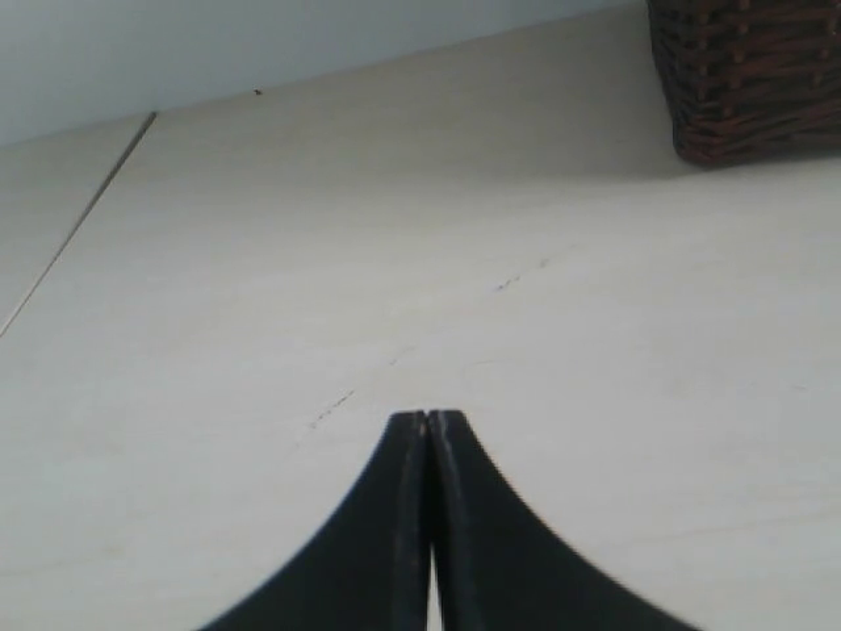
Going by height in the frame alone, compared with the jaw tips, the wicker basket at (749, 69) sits higher.
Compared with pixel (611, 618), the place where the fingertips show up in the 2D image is higher.
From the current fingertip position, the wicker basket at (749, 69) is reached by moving 18 cm to the right, 6 cm up and 27 cm forward.
